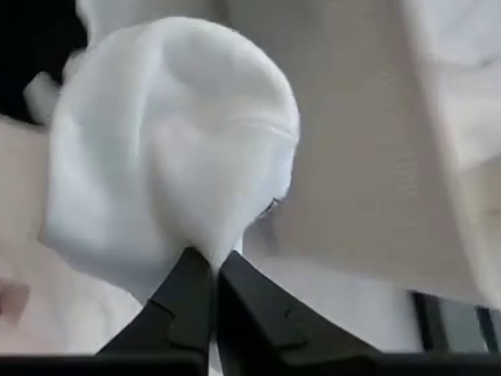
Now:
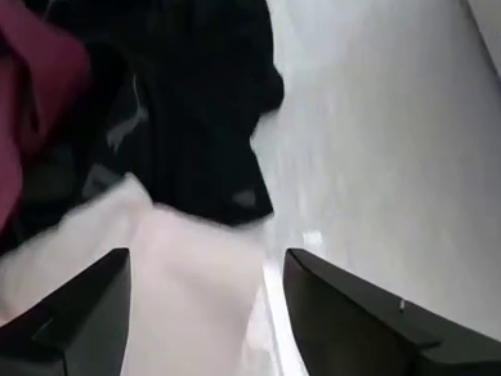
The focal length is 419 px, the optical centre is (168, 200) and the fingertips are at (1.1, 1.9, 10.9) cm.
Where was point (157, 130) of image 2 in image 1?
out of view
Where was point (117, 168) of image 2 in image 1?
out of view
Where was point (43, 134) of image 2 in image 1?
out of view
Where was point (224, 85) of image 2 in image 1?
[40, 29]
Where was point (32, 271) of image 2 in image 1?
out of view
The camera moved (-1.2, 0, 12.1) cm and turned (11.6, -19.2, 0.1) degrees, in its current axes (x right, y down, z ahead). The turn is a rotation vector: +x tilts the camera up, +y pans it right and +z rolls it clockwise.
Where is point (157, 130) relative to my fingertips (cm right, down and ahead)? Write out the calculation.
Same point in image 1: out of view, so can't triangulate
Estimated depth ≈ 19.4 cm
Right of the camera = (x − centre x) × depth ÷ focal length = (157 − 168) × 19.4 ÷ 419 = -0.5 cm
Down from the camera = (y − centre y) × depth ÷ focal length = (130 − 200) × 19.4 ÷ 419 = -3.2 cm
From the fingertips = (right, down, depth) − fingertips = (-0.5, -3.2, 19.4) − (1.1, 1.9, 10.9) = (-1.6, -5.1, 8.5) cm
Between the fingers? no
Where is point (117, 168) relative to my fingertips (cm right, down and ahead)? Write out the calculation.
Same point in image 1: out of view, so can't triangulate
Estimated depth ≈ 17.7 cm
Right of the camera = (x − centre x) × depth ÷ focal length = (117 − 168) × 17.7 ÷ 419 = -2.2 cm
Down from the camera = (y − centre y) × depth ÷ focal length = (168 − 200) × 17.7 ÷ 419 = -1.4 cm
From the fingertips = (right, down, depth) − fingertips = (-2.2, -1.4, 17.7) − (1.1, 1.9, 10.9) = (-3.3, -3.3, 6.8) cm
Between the fingers? no
